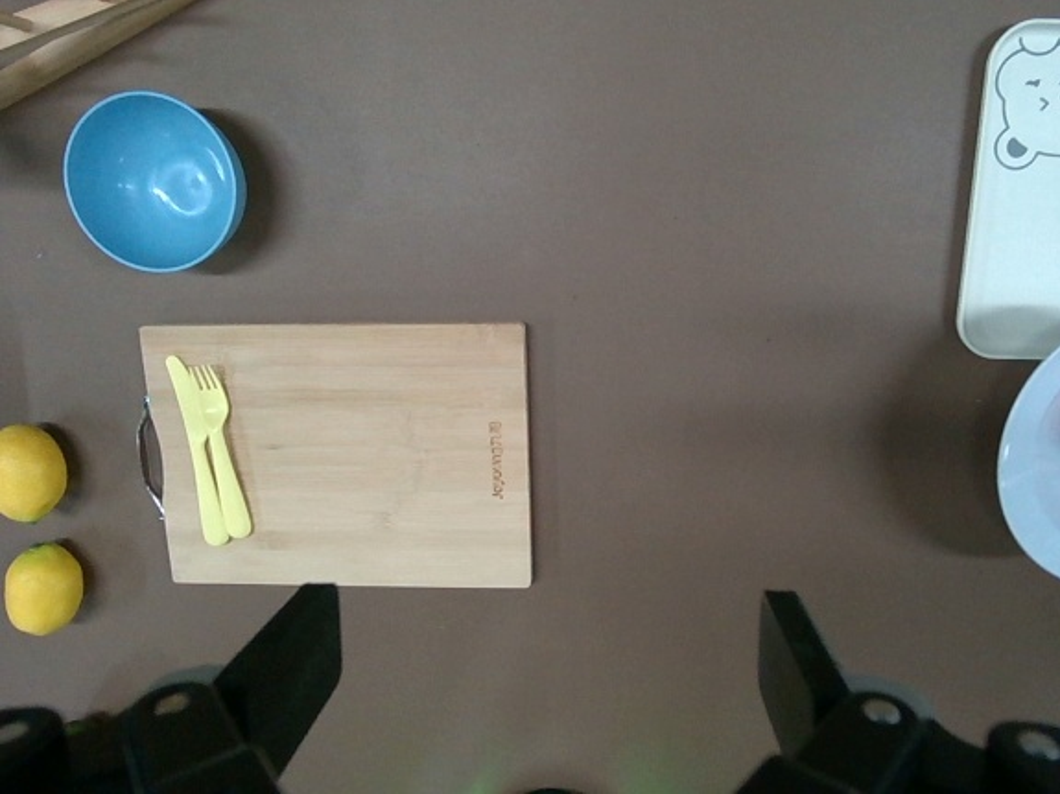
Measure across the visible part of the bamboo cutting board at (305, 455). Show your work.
True size: about 32.7 cm
Edges: (161, 455), (528, 455)
Apparent size = 528 - 161 = 367 px
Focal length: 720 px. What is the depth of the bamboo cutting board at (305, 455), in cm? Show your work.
Depth = focal length * true size / apparent size = 720 * 32.7 / 367 = 64.2 cm
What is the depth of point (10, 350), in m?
0.62
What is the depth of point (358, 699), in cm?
67.9
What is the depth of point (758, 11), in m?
0.56
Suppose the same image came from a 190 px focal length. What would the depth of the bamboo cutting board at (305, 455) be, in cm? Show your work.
Depth = focal length * true size / apparent size = 190 * 32.7 / 367 = 16.9 cm
